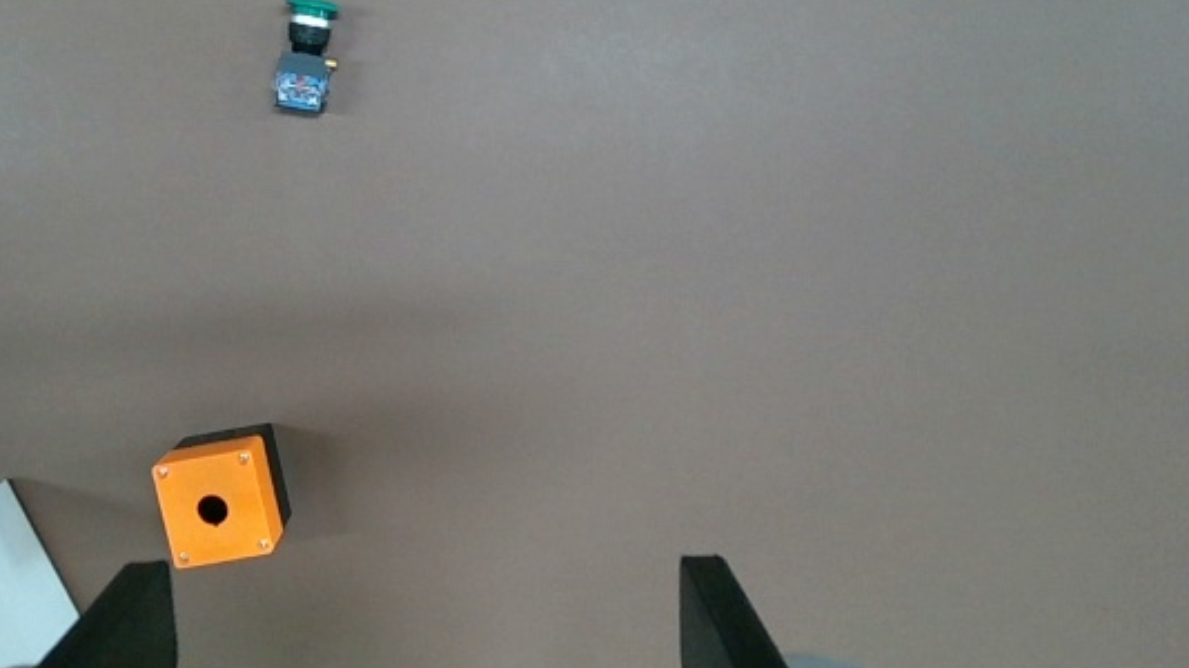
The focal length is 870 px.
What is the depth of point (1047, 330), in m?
0.656
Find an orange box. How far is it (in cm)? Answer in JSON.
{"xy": [219, 482], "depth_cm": 60.7}
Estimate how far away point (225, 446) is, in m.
0.623
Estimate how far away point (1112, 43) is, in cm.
63.0
